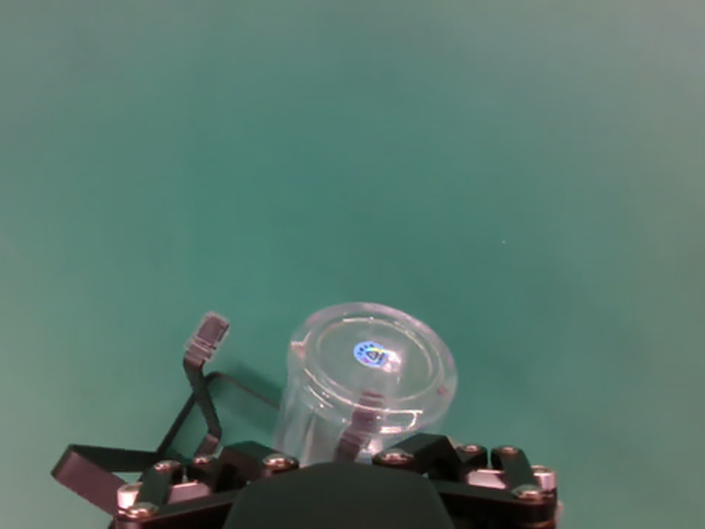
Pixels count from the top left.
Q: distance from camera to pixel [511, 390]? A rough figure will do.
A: Somewhere near 16 in.
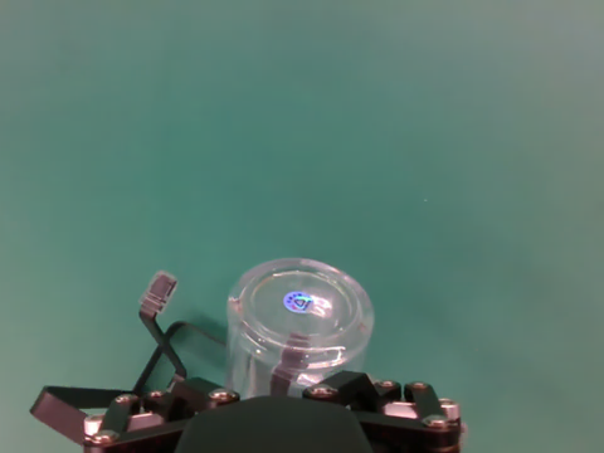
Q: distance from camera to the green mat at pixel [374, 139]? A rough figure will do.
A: Somewhere near 18 in.
